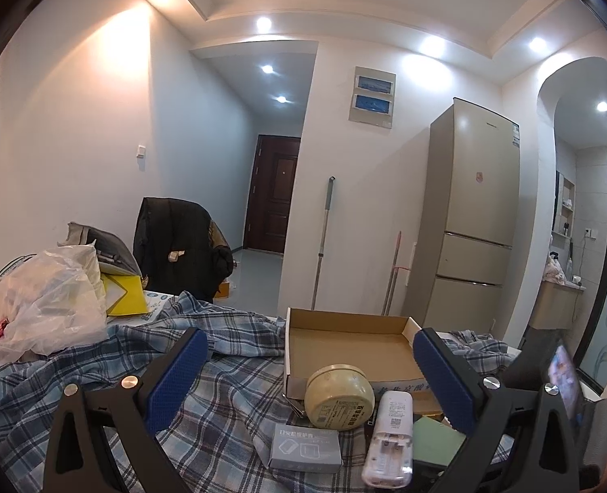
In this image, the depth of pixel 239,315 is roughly 39.2 cm.
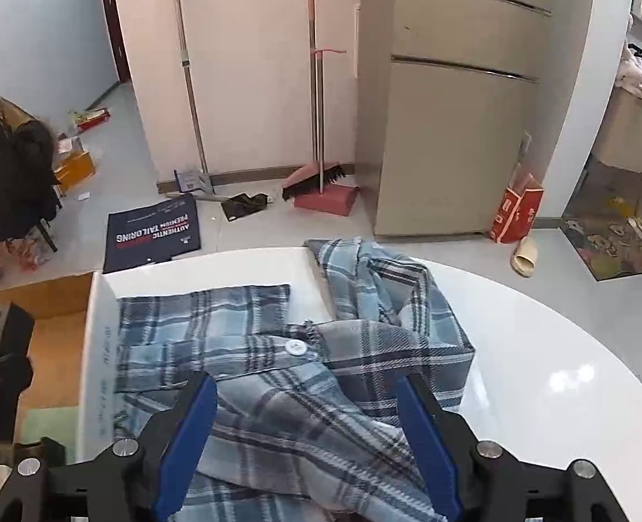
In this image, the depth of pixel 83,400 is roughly 14.0 cm.
